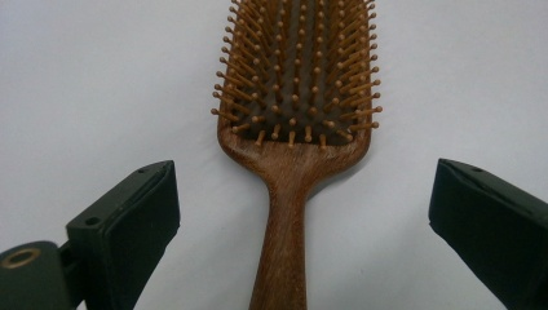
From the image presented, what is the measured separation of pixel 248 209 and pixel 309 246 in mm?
36

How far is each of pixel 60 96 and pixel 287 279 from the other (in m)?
0.18

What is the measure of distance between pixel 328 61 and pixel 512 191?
0.319 ft

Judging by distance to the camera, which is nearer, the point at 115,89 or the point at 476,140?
the point at 476,140

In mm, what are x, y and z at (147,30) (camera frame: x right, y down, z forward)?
(-88, -87, 194)

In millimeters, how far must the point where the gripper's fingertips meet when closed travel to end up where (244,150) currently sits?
38

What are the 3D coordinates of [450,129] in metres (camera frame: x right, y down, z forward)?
(0.100, -0.015, 0.159)

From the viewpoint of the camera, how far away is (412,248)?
0.14m

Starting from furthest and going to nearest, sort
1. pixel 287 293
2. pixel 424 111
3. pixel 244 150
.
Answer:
1. pixel 424 111
2. pixel 244 150
3. pixel 287 293

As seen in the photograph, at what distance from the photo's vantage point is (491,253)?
71mm

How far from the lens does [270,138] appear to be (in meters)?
0.14

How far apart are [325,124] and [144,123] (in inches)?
4.25

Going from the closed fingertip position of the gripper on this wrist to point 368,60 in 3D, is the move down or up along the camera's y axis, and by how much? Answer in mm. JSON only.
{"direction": "up", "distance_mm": 55}

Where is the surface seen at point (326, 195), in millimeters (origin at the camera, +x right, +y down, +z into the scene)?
(27, 21, 148)

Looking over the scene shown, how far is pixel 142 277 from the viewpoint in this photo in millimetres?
72

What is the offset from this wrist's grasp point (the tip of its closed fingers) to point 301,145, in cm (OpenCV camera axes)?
(0.4, -1.2, 2.7)

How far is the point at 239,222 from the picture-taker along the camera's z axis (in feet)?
0.48

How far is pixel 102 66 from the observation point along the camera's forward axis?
18.4 cm

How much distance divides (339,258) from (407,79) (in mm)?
115

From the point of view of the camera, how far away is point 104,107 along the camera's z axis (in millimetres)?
173

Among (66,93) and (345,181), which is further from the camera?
(66,93)

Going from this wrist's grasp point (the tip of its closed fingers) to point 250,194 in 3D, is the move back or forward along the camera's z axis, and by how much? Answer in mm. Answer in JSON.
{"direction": "forward", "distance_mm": 37}

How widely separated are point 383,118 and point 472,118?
0.05 m

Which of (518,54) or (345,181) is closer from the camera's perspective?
(345,181)

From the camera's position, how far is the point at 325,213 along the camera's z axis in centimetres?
14.5

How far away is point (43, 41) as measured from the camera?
0.19 meters

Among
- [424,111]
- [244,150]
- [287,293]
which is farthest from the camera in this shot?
[424,111]
